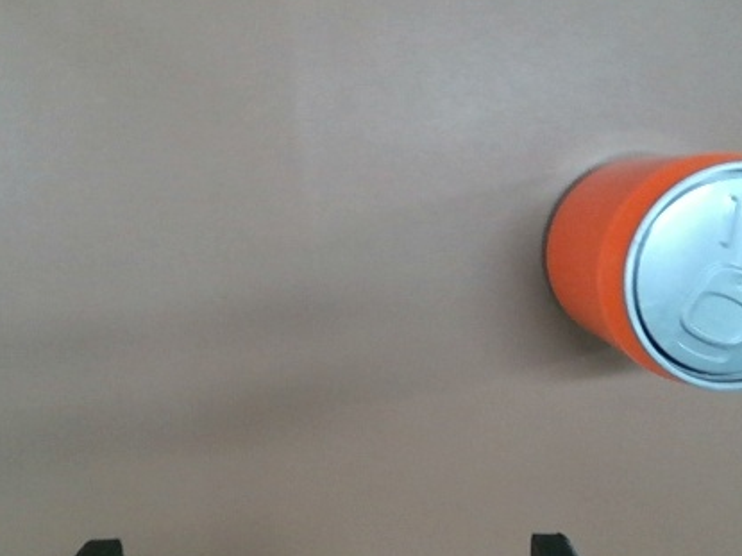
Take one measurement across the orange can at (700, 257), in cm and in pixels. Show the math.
True size ≈ 16.8 cm
Endpoints: (700, 156), (700, 385)
Size in pixels = 385 − 156 = 229 px
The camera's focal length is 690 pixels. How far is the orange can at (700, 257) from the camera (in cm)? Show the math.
Depth = focal length × true size / size in pixels = 690 × 16.8 / 229 = 50.6 cm
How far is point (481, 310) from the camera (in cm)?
71.0
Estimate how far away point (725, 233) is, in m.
0.488
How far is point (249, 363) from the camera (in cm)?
72.3
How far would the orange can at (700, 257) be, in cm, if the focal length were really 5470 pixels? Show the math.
Depth = focal length × true size / size in pixels = 5470 × 16.8 / 229 = 401.3 cm
